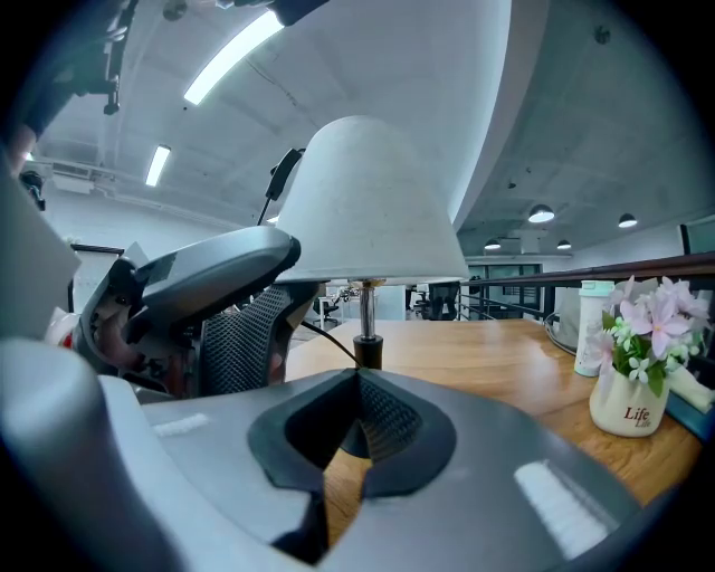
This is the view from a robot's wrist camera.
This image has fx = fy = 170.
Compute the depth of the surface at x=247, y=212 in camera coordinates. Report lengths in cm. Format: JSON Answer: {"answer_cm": 463.5}
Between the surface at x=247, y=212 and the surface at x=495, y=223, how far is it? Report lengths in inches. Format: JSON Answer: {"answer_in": 333.7}
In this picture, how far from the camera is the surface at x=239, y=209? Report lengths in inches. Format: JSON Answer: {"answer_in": 174.4}
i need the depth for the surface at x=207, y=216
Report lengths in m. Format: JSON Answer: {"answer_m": 3.623}
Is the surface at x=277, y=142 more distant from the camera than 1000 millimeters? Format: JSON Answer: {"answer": true}
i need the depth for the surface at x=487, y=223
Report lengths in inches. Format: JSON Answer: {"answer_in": 199.2}
